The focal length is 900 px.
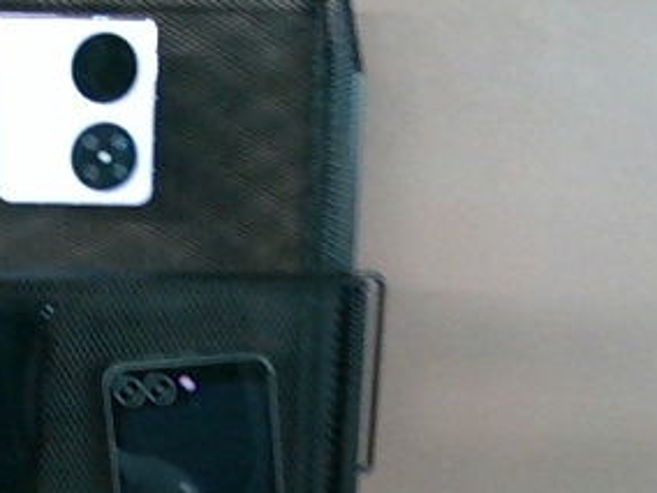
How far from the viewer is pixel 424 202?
1.726 feet

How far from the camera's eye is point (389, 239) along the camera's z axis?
0.53m

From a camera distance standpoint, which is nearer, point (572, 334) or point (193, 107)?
point (193, 107)

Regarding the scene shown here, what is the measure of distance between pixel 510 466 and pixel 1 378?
324 mm

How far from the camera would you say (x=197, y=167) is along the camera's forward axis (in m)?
0.50

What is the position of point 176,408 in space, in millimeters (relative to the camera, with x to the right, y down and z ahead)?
(-64, 69, 374)

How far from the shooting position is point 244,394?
37.7 centimetres

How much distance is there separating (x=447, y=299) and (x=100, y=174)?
0.731 ft

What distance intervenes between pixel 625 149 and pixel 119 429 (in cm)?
33.2

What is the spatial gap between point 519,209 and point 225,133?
0.17 m

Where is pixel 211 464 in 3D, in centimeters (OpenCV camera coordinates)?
(-5.0, 9.4, 37.8)

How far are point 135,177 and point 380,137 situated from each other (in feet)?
0.52

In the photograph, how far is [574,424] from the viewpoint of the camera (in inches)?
22.01

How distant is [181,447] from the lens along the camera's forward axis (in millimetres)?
376

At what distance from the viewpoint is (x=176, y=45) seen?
491mm

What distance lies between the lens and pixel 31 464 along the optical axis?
1.200 feet

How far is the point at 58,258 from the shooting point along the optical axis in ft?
1.61

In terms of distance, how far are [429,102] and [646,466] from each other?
258 mm

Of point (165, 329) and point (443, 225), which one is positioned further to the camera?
point (443, 225)

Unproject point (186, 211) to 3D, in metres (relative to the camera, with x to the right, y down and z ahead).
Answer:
(-0.080, -0.019, 0.502)

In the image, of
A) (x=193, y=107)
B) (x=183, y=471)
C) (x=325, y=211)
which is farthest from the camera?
(x=193, y=107)

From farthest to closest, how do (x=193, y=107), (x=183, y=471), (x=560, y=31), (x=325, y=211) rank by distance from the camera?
(x=560, y=31) > (x=193, y=107) > (x=325, y=211) > (x=183, y=471)

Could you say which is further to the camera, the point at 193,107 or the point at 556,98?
the point at 556,98
